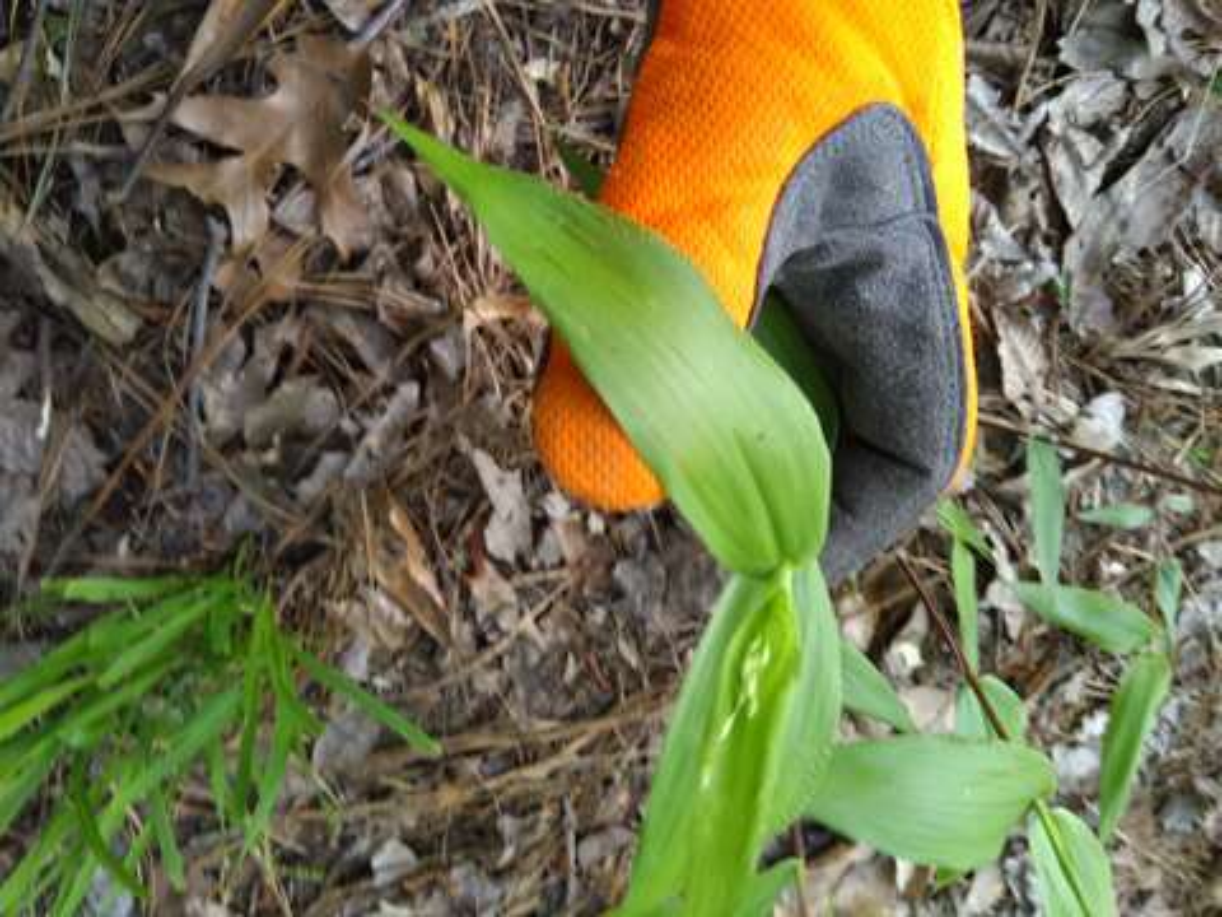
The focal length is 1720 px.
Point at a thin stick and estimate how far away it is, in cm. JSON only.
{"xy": [199, 347], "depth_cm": 70.8}
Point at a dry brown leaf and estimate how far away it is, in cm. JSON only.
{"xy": [299, 128], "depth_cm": 69.7}
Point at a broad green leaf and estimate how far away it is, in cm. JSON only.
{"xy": [663, 362], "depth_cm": 42.7}
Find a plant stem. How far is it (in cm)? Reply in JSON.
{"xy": [953, 645], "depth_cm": 68.0}
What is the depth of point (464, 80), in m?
0.730
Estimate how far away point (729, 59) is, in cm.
54.9
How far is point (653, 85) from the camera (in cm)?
55.4
